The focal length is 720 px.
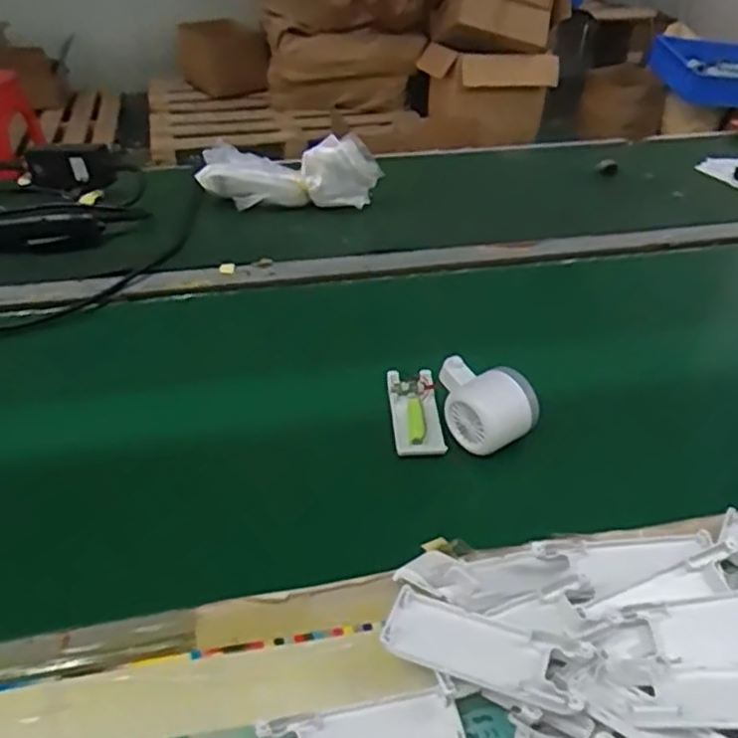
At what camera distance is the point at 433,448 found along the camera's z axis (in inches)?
22.66

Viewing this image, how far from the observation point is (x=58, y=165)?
95.5cm

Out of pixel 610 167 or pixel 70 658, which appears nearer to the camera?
pixel 70 658

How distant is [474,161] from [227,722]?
85.1 cm

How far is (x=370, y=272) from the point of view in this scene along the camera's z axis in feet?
2.705

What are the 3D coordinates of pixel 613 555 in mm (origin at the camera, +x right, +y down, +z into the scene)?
(151, 115, 444)

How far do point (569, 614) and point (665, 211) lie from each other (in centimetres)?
77.2

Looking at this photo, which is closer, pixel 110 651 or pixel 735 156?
pixel 110 651

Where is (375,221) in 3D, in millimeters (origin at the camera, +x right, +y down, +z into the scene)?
(9, -196, 953)

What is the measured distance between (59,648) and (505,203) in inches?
32.00

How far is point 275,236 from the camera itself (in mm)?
924

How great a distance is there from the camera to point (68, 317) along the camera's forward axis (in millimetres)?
744

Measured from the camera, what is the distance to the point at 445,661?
378mm

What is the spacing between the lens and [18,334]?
721 mm

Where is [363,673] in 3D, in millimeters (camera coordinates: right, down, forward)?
(-3, 173, 408)

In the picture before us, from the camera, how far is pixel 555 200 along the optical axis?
3.385 ft

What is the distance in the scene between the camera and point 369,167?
0.929 m

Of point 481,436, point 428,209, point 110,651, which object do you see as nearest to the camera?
point 110,651

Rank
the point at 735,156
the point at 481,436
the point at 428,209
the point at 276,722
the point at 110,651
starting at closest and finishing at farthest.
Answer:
the point at 276,722 < the point at 110,651 < the point at 481,436 < the point at 428,209 < the point at 735,156

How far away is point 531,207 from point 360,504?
597 mm

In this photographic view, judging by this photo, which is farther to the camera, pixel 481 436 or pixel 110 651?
pixel 481 436

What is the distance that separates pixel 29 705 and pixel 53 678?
0.019 metres

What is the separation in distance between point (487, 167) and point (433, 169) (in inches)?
3.24
